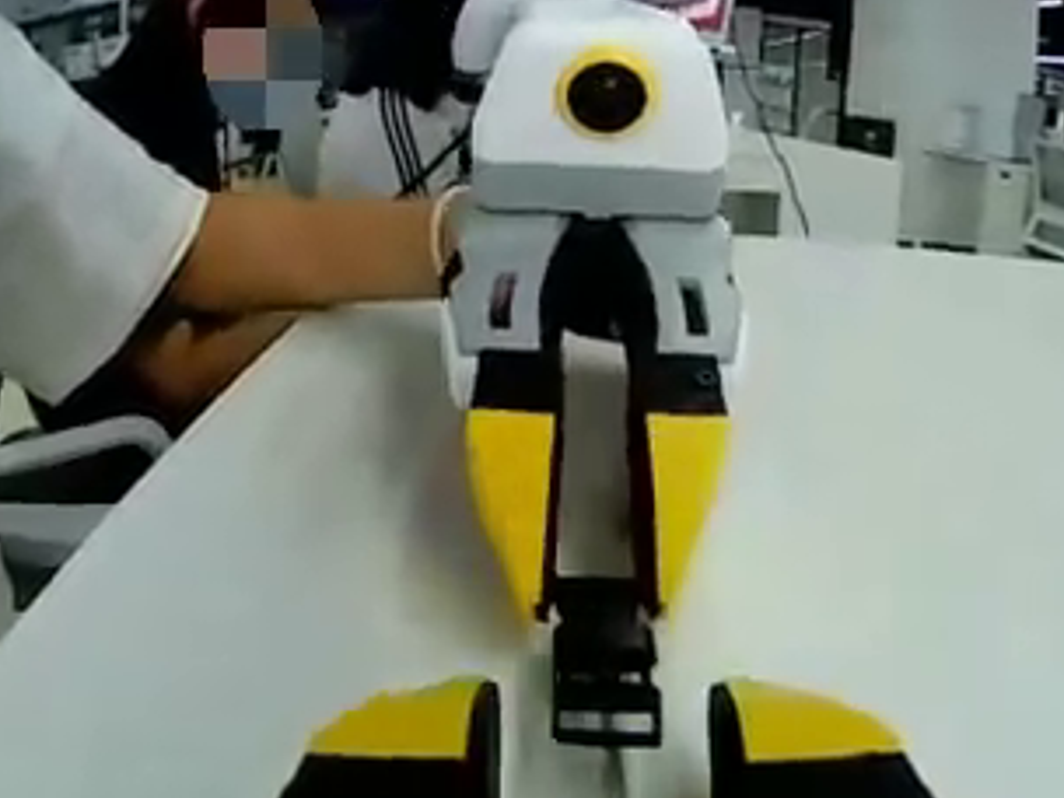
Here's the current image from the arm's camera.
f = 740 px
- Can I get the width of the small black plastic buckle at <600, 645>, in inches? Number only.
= 0.8
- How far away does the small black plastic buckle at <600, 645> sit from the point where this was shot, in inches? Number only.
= 5.4
